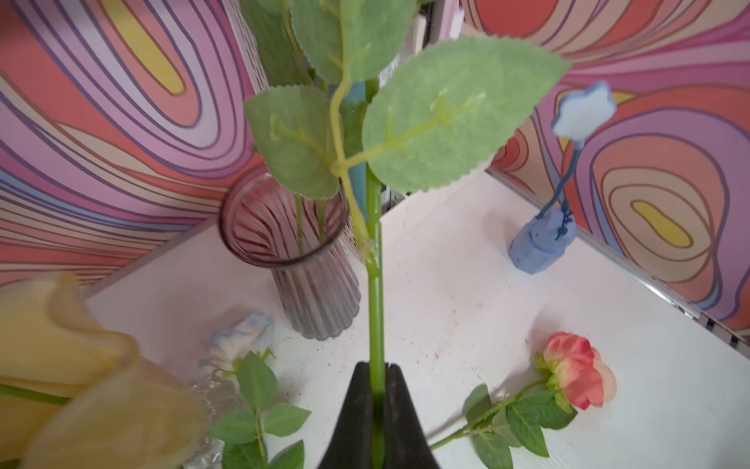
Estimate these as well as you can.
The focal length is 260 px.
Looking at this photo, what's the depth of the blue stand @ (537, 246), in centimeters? 37.8cm
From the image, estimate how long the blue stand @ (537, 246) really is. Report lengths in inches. 4.1in
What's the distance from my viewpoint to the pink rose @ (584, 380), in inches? 11.5in
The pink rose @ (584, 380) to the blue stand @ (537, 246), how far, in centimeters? 16.0cm
